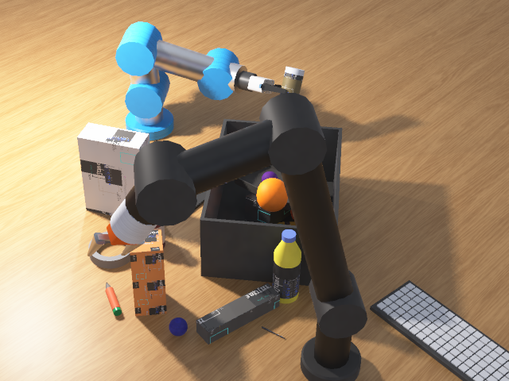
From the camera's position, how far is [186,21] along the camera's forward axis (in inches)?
117.55

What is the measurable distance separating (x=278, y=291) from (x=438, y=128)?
0.846 meters

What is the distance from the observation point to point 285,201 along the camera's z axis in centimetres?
200.1

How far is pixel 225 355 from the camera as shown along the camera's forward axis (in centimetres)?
183.2

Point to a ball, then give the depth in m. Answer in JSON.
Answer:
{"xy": [178, 326], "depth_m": 1.845}

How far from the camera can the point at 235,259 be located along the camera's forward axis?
6.467 ft

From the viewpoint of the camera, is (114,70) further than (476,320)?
Yes

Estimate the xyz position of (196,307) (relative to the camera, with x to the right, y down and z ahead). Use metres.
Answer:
(-0.128, 0.259, 1.937)

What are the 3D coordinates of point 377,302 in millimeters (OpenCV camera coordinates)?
(272, 250, 1942)

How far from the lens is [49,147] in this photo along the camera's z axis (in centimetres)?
239.7

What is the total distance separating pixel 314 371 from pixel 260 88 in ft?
2.878

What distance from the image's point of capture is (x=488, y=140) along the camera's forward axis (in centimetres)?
247.0

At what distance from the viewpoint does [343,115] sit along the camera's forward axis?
8.381ft

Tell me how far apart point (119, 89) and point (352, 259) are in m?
0.975

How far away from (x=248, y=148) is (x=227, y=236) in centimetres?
57.8

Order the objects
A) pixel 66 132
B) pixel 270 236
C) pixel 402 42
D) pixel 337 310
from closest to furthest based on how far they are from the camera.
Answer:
pixel 337 310 < pixel 270 236 < pixel 66 132 < pixel 402 42

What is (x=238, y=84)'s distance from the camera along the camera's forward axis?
239.1 cm

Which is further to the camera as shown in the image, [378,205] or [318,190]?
[378,205]

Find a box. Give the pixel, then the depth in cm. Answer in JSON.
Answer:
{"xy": [108, 165], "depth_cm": 207.7}
